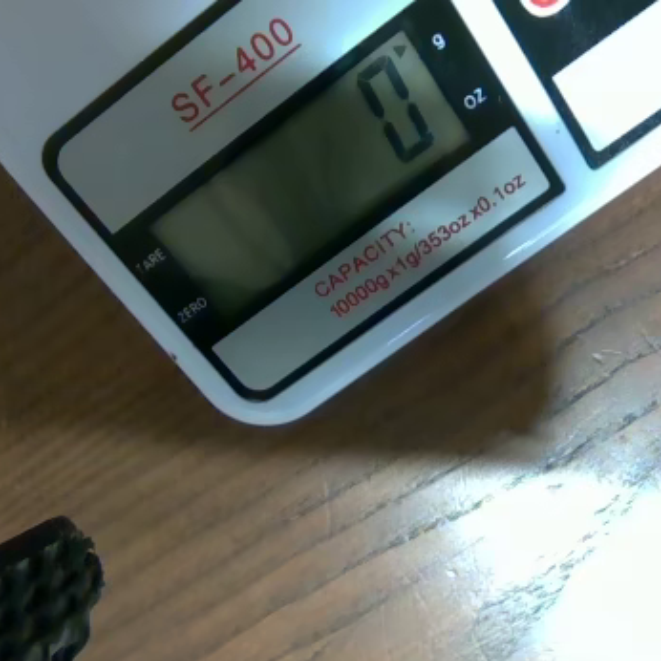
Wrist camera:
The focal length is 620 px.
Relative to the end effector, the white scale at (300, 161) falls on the left.
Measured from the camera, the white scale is 10.2 centimetres away.
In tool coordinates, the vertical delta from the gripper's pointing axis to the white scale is 5.4 centimetres up.
